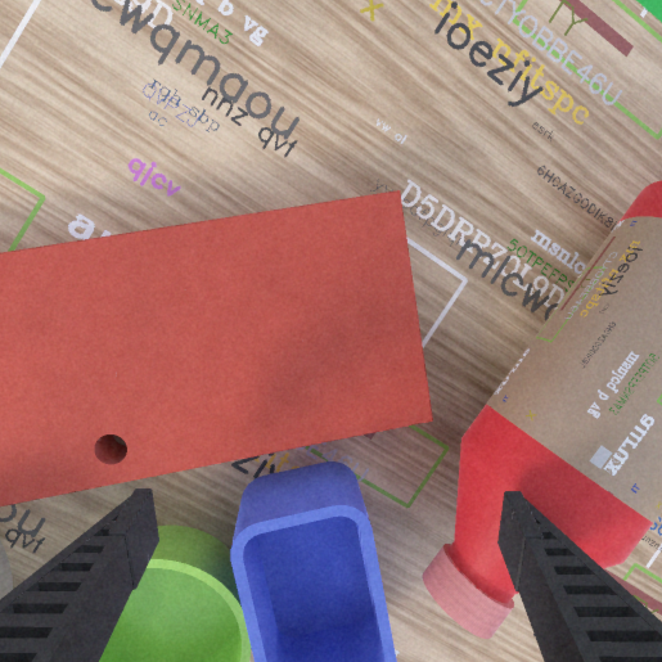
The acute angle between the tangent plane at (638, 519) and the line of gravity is 70°.
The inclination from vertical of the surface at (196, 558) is 2°.
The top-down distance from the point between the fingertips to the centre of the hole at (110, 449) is 3 in.
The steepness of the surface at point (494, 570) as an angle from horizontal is 39°.
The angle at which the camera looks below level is 81°.
